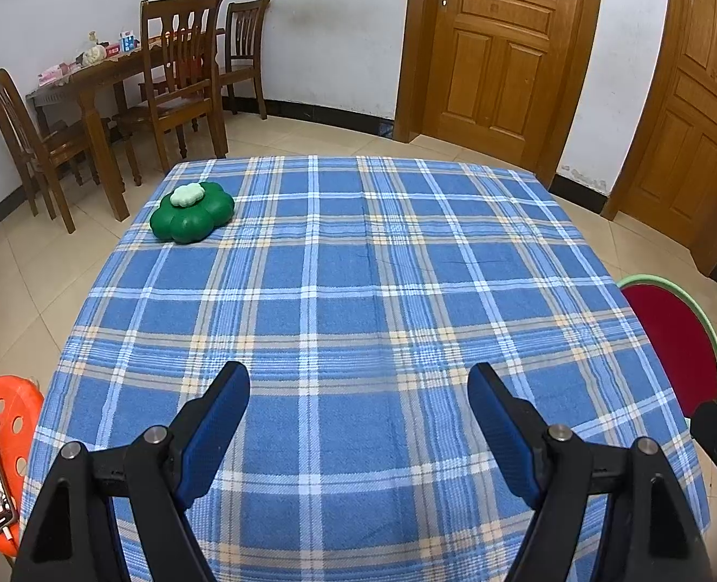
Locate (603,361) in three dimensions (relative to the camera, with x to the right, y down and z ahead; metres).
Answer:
(0.214, 0.065, 0.230)

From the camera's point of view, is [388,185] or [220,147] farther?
[220,147]

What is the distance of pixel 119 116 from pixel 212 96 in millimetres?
495

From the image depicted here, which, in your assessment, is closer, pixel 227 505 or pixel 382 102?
pixel 227 505

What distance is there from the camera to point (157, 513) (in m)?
0.046

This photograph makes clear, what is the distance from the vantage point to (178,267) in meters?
0.285

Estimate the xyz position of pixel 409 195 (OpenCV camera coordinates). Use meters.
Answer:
(0.062, -0.114, 0.387)

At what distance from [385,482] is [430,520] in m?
0.037

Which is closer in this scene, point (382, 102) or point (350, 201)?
point (350, 201)

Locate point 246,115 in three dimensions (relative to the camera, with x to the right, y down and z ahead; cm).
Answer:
(-85.6, -132.4, 217.9)

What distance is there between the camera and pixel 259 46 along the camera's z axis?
1.705 meters

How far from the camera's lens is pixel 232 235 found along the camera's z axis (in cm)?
32.1

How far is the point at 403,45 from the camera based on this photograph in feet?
4.761

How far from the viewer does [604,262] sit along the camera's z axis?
123.0 cm

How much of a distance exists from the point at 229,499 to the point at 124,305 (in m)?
0.197

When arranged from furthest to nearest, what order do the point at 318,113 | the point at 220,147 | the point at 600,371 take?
the point at 318,113 > the point at 220,147 > the point at 600,371

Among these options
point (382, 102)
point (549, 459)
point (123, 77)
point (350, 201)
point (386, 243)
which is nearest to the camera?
point (549, 459)

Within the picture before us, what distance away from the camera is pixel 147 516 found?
44 mm

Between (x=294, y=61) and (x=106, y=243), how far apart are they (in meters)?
1.608

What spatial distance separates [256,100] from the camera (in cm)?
202.4

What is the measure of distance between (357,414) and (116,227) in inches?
61.61

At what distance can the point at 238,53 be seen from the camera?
1818mm

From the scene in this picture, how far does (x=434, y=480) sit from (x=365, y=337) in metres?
0.116
